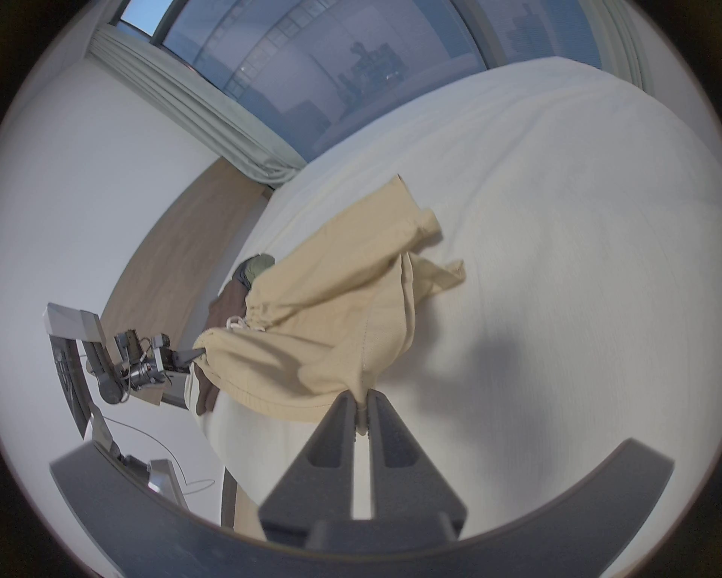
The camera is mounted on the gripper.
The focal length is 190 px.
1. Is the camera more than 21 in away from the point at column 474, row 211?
no
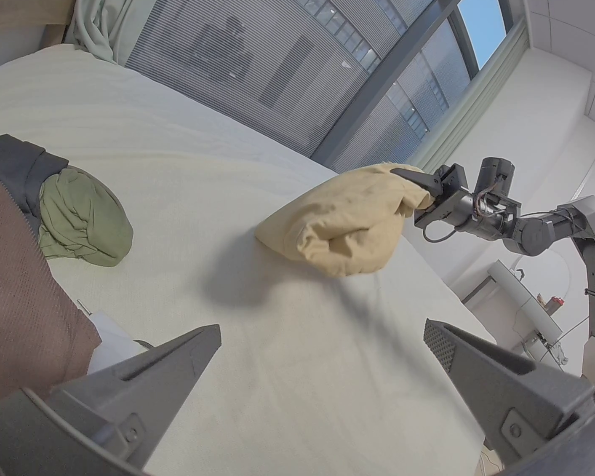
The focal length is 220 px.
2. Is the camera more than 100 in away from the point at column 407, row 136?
no
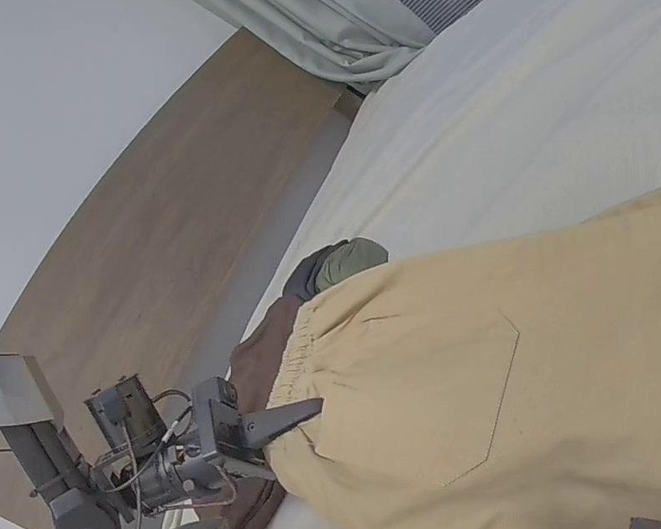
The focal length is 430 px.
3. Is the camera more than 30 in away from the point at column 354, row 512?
no
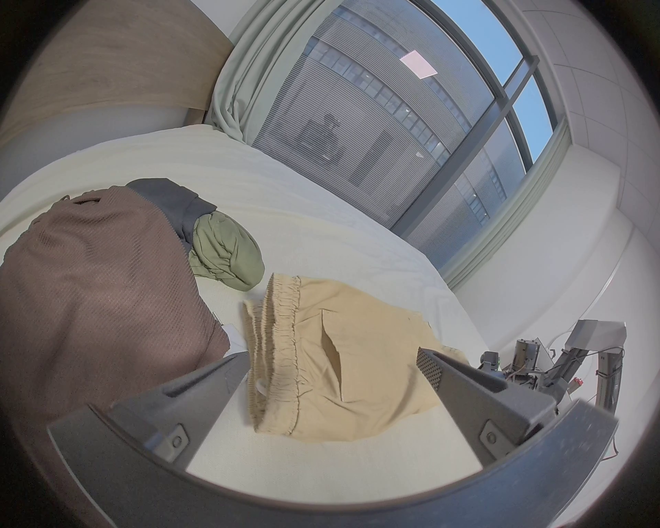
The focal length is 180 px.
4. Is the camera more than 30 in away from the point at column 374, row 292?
no
